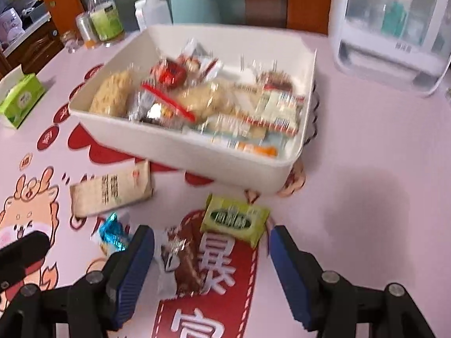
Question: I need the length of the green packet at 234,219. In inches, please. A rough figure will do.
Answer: 3 in.

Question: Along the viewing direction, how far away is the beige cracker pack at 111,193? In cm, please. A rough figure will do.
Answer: 30 cm.

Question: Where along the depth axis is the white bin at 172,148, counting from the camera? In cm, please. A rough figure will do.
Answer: 27 cm.

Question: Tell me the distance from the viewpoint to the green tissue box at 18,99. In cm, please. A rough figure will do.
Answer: 42 cm.

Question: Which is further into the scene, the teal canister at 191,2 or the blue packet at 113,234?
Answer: The teal canister.

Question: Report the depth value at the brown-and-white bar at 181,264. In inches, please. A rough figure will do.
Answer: 9 in.

